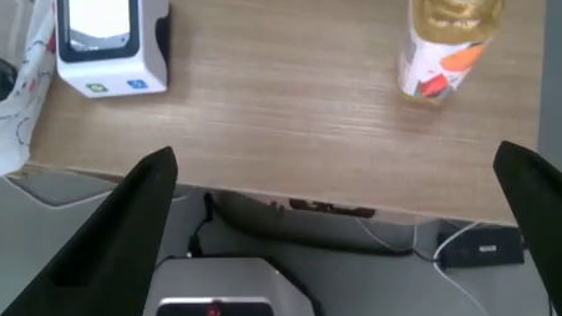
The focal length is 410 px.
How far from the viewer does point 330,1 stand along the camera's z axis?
0.44 metres

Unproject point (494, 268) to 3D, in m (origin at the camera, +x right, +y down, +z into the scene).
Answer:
(0.541, 0.280, 0.992)

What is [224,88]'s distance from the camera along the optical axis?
1.439 feet

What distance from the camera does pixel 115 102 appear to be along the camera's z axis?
0.45 metres

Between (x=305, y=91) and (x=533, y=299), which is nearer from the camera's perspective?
(x=305, y=91)

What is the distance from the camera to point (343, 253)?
1.06 meters

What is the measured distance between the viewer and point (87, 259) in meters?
0.08

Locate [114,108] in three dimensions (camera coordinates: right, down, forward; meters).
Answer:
(-0.179, -0.053, 0.453)

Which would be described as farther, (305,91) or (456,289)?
(456,289)

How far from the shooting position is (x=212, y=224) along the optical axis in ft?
3.73

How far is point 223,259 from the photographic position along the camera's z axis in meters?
0.95

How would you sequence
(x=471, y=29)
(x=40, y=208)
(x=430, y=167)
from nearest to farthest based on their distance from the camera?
(x=471, y=29) → (x=430, y=167) → (x=40, y=208)

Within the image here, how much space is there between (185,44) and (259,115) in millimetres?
117

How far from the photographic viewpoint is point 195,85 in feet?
1.46

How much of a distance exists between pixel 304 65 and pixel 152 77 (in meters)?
0.15

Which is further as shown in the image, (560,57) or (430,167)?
(560,57)

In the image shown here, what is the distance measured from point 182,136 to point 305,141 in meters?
0.13

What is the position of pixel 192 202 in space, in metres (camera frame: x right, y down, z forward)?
(-0.246, 0.125, 1.154)

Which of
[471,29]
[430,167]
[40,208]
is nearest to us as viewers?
[471,29]

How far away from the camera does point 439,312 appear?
3.250 feet

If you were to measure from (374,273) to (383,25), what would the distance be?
30.08 inches

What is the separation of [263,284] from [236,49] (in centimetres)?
57.8

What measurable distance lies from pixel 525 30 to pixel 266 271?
687mm
